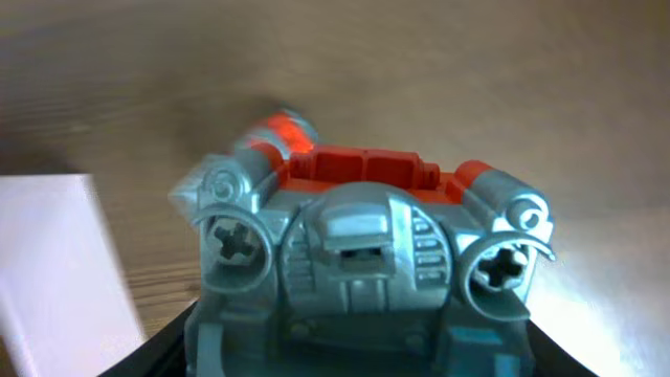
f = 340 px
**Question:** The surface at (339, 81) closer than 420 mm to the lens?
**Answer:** yes

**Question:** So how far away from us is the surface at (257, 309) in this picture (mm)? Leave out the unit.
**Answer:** 68

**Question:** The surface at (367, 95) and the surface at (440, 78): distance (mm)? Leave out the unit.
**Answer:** 62

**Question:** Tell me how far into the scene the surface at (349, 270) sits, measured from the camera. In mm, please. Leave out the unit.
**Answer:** 68

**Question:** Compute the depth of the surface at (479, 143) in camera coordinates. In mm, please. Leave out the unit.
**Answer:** 286

